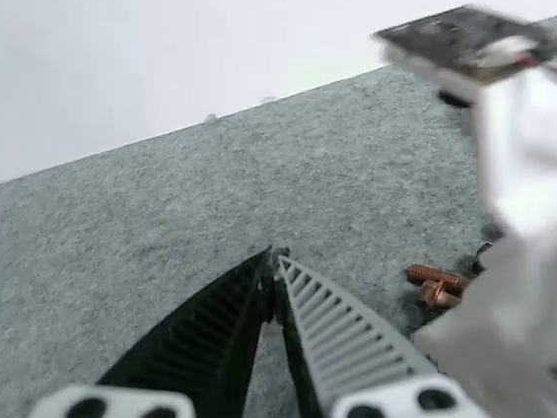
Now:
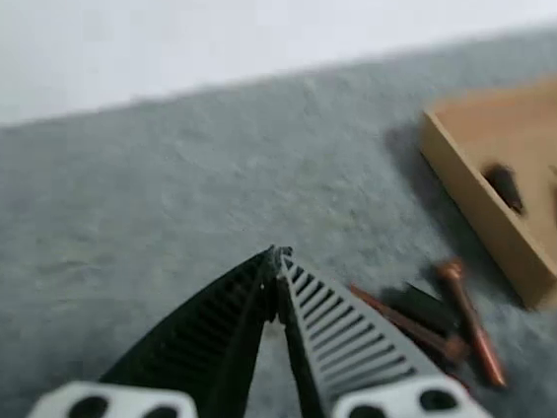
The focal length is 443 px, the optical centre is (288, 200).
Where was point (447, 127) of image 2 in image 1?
hidden
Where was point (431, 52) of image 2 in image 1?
hidden
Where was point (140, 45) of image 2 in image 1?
[209, 60]
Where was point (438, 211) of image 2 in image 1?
hidden
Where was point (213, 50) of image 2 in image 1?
[274, 59]
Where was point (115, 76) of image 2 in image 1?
[188, 91]
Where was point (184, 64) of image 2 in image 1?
[249, 75]
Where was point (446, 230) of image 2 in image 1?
hidden
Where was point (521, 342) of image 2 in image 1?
out of view
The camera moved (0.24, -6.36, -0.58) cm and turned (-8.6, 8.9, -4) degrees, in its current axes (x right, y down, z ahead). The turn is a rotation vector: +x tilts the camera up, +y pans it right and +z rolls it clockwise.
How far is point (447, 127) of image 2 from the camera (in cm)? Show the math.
In image 1: hidden, so can't triangulate
Depth by eye ≈ 33.4 cm
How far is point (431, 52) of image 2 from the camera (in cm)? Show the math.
In image 1: hidden, so can't triangulate
Depth by eye ≈ 45.2 cm
